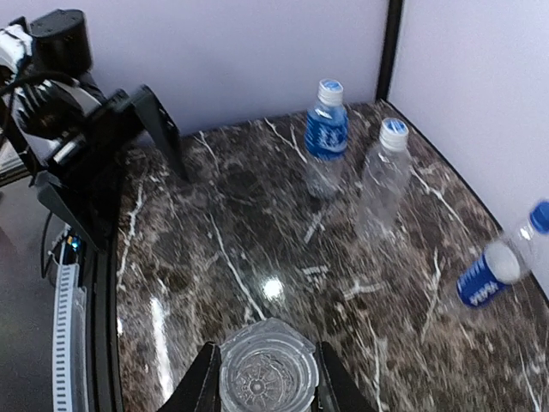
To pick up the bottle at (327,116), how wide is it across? About 6.5 cm
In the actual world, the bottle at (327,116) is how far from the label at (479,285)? About 30.4 cm
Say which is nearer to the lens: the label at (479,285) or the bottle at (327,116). The label
